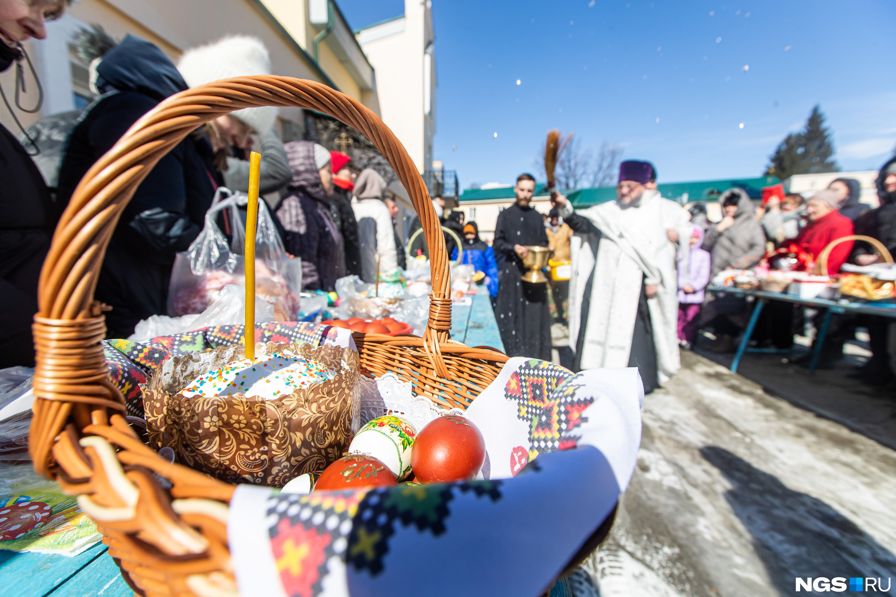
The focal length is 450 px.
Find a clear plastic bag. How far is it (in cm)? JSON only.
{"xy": [228, 264], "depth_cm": 71.4}
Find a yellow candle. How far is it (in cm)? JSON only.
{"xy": [251, 255], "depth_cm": 37.5}
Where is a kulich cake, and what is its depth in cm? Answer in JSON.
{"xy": [260, 378], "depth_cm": 37.8}
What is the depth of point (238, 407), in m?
0.337
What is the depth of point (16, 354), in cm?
47.9
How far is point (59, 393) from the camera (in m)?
0.256
